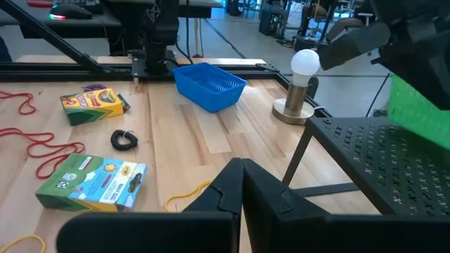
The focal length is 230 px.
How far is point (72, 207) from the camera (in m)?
0.277
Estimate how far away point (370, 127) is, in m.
0.270
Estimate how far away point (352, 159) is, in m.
0.215
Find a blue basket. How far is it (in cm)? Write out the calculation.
Location: (197, 88)
Edges: (172, 70), (237, 101)
Apparent size = sqrt((237 - 172)^2 + (101 - 70)^2) = 72 px
Actual size ≈ 16.9 cm
Depth = focal length * actual size / apparent size = 230 * 16.9 / 72 = 54.0 cm
